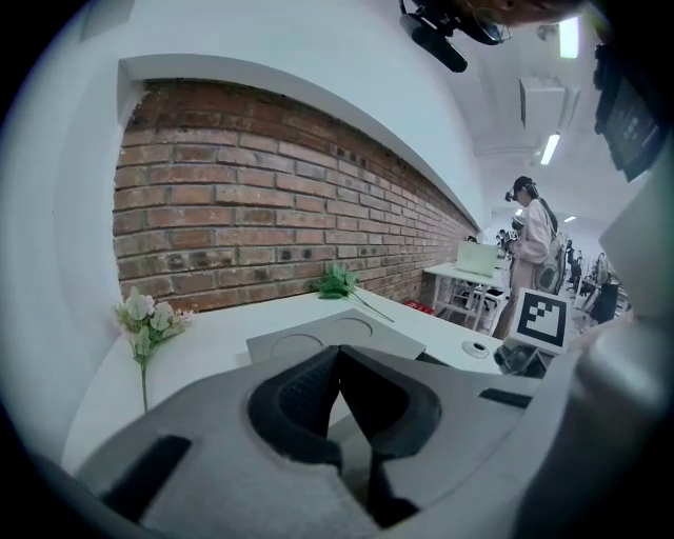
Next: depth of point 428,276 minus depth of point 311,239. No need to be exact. 756 mm
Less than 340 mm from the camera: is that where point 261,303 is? no
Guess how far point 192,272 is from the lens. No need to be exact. 339 mm
